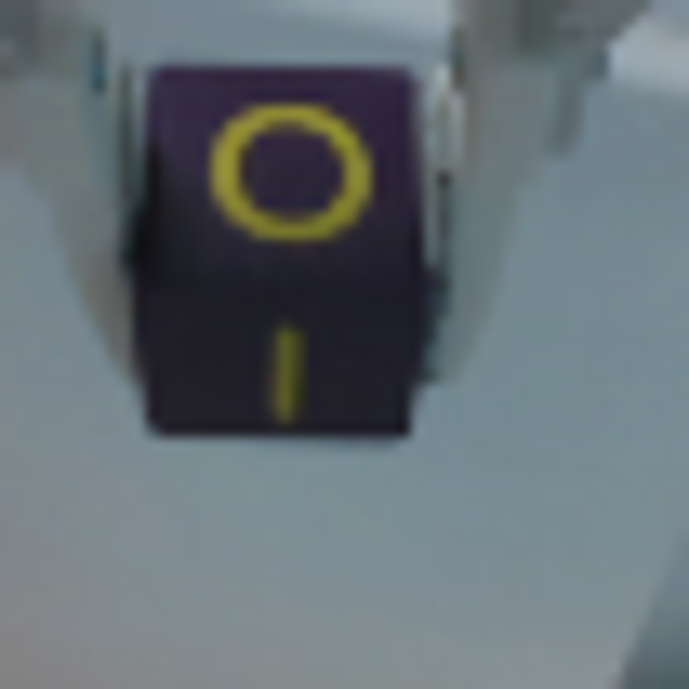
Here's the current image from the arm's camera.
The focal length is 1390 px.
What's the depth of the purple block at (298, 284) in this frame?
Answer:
approx. 0.160 m
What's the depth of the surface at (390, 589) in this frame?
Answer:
approx. 0.314 m
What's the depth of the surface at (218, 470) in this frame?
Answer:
approx. 0.298 m
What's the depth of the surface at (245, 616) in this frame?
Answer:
approx. 0.315 m
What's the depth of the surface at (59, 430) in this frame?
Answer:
approx. 0.290 m
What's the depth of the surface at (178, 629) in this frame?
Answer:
approx. 0.316 m
